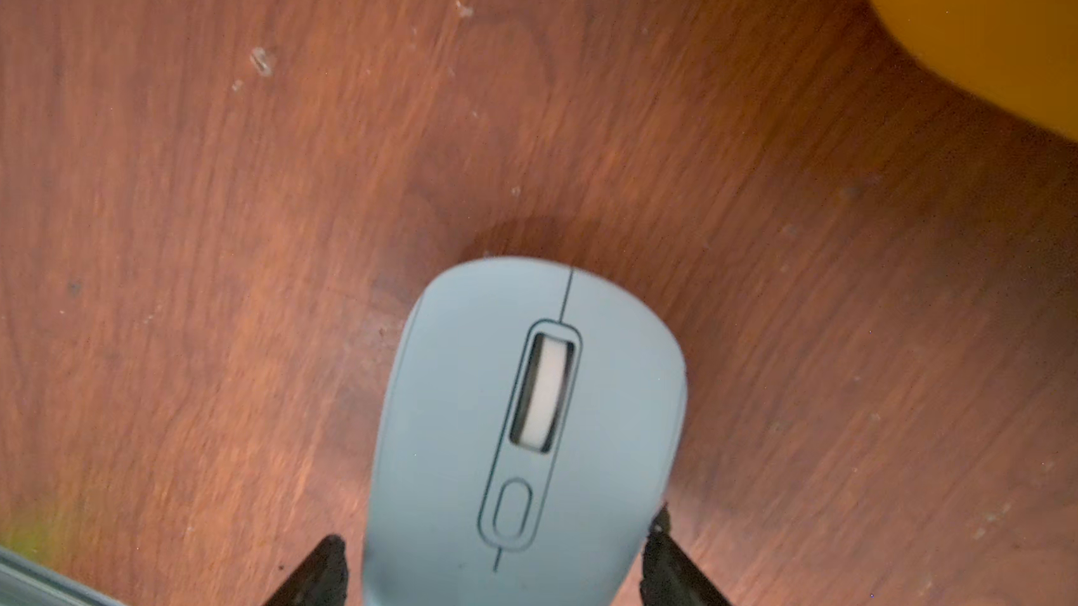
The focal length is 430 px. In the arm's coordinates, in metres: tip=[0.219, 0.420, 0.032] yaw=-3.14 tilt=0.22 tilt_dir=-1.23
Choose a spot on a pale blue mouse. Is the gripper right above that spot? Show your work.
Pale blue mouse: pixel (529, 438)
Going straight down, the gripper lands at: (508, 564)
Gap right in the image ≈ 0.004 m
Gap up in the image ≈ 0.033 m
Image right, in the arm's axes = (cos(yaw), sin(yaw)) = (cos(-3.14), sin(-3.14)) = (-1.000, -0.002)
Image up, in the arm's axes = (-sin(yaw), cos(yaw)) = (0.002, -1.000)
Move = gap right × image right + gap up × image up = 0.004 × (-1.000, -0.002) + 0.033 × (0.002, -1.000) = (-0.004, -0.033) m
Goal = tip + move = (0.219, 0.420) + (-0.004, -0.033) = (0.215, 0.387) m
Length of the move = √((-0.004)² + (-0.033)²) = 0.033 m
Lined up (within 0.02 m)? 0.033 ≥ 0.02, so no
